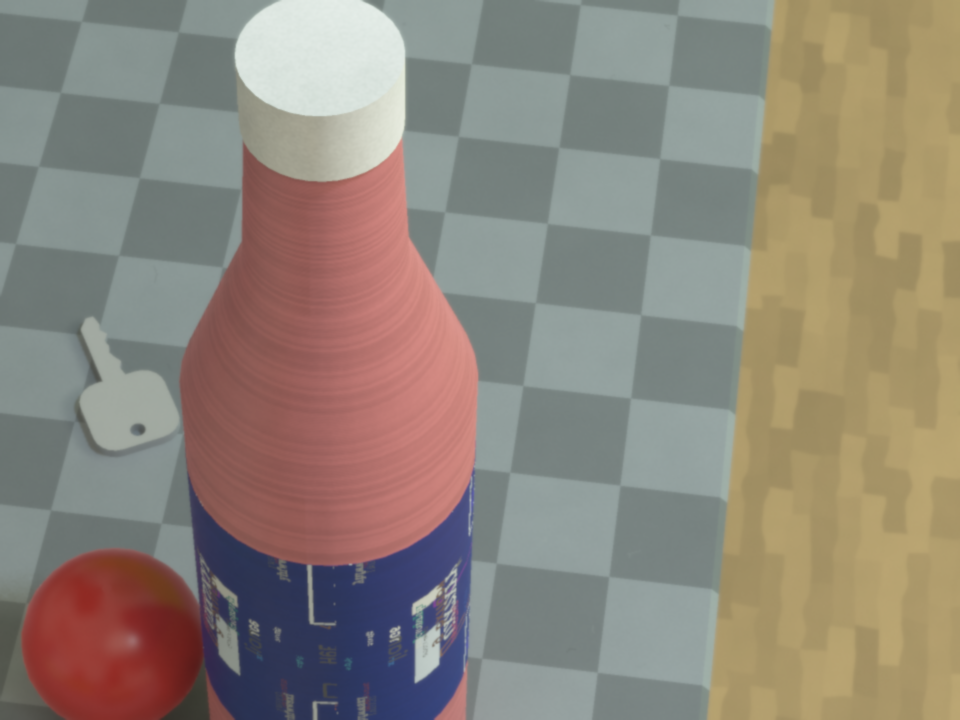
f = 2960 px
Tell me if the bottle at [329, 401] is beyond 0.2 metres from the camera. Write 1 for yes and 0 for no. 1
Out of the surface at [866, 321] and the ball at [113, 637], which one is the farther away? The surface at [866, 321].
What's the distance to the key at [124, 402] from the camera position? 0.760 metres.
